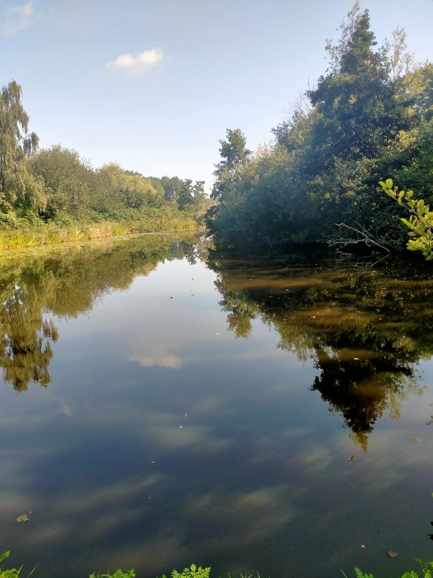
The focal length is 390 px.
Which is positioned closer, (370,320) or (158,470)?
(158,470)

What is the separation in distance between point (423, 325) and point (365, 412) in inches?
135

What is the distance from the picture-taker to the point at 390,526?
2.67 meters

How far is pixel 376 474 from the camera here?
3.21 meters

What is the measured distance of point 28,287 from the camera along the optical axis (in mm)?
13188

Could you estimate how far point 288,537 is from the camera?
2.64 meters

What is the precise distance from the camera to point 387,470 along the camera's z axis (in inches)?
128

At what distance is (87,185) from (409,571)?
1869 inches

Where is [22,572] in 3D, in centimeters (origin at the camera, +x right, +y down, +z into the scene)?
(-124, 180, 249)

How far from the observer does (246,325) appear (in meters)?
7.86

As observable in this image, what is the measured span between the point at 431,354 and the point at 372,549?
3.94m

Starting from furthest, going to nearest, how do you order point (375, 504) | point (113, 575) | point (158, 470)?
1. point (158, 470)
2. point (375, 504)
3. point (113, 575)

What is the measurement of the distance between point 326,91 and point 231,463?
20.4 m

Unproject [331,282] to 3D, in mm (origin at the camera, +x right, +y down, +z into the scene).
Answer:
(3413, -188, 11562)

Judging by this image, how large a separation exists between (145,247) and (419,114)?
769 inches

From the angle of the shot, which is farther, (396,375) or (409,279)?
(409,279)

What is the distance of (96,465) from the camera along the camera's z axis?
3.54 m

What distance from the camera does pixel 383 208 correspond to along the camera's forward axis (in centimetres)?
1738

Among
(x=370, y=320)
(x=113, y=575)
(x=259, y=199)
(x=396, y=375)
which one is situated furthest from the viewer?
(x=259, y=199)

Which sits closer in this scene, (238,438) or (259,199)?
(238,438)

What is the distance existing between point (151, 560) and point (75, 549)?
54 cm

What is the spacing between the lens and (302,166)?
67.5ft

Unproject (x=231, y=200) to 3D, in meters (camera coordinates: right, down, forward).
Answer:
(1.19, -6.76, 29.98)
